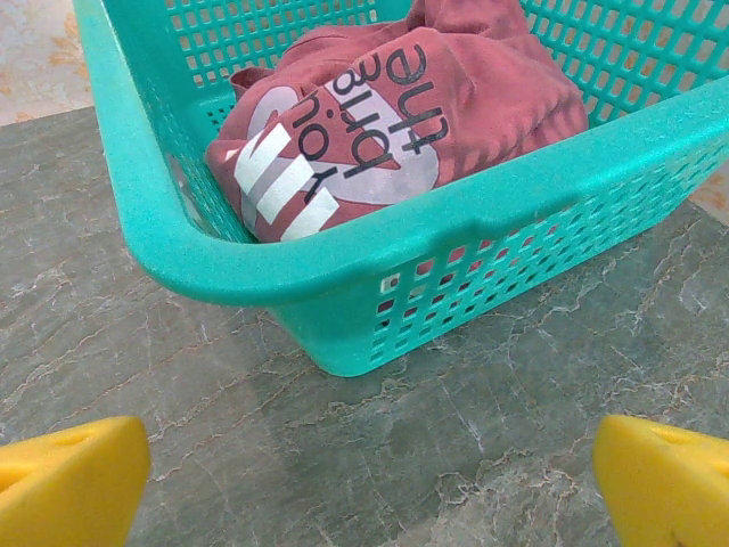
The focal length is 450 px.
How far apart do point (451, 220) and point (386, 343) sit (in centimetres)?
8.2

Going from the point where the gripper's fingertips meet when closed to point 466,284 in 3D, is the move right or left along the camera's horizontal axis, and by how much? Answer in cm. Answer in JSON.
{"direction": "right", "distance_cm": 3.2}

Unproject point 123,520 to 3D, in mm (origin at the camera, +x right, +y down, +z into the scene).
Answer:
(-48, 49, 86)

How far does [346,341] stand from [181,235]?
6.6 centimetres

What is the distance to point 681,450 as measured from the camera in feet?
0.242

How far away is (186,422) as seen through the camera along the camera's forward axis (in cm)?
17.4

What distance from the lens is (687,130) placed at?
0.100 meters

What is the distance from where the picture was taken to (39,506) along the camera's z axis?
0.065 metres

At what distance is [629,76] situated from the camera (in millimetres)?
247

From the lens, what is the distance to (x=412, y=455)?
0.523ft

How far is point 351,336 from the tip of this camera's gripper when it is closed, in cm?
4.6

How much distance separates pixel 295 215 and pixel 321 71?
124mm

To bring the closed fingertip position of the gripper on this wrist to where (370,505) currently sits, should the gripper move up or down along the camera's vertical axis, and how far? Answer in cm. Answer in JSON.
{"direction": "down", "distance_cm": 4.4}

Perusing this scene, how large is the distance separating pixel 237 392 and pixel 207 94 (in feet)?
0.869

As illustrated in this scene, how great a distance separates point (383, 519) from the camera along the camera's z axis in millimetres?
146

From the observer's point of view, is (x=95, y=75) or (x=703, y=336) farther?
(x=703, y=336)

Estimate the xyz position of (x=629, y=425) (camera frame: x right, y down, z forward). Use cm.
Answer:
(4.9, 2.9, 8.3)

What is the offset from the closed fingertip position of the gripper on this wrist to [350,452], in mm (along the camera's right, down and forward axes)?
(-7, 31, 68)

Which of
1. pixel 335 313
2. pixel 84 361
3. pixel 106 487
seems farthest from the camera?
pixel 84 361

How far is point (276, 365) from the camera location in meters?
0.189

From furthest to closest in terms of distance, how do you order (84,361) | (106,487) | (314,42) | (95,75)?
1. (314,42)
2. (84,361)
3. (95,75)
4. (106,487)

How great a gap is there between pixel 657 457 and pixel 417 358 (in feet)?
0.379

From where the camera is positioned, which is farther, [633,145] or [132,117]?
[132,117]

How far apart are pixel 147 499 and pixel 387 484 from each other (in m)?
0.085

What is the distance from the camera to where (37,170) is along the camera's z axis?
31.2 centimetres

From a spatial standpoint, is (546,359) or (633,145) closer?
(633,145)

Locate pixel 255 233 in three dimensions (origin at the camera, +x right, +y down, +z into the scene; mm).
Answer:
(-49, -16, 191)
